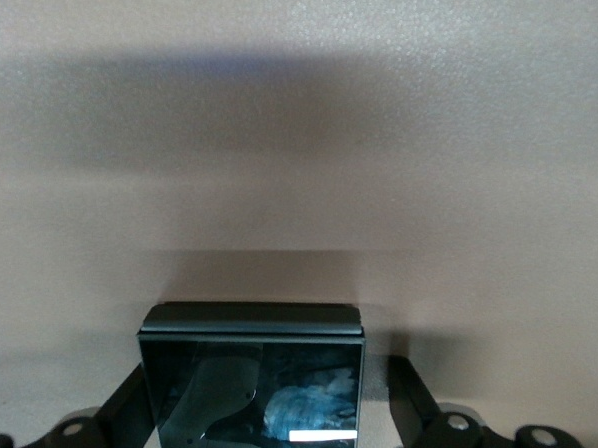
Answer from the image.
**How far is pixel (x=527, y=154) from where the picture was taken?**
Roughly 117 mm

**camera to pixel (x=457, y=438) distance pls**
Roughly 97 mm

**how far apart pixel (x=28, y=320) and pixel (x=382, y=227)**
Roughly 133 mm

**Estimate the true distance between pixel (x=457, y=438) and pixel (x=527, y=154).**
Roughly 83 mm

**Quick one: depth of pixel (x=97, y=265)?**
Roughly 134 mm

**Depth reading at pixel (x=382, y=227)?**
Roughly 126 mm

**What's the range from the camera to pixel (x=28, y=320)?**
Roughly 142 mm

